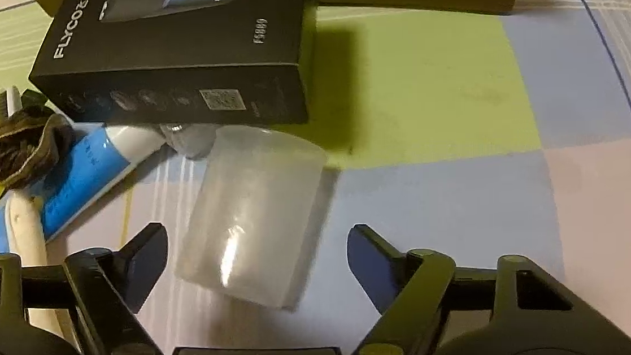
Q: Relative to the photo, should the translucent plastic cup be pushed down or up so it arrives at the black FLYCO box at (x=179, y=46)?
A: up
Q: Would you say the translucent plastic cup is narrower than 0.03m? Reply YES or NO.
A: NO
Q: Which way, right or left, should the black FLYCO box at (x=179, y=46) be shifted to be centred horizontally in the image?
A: right
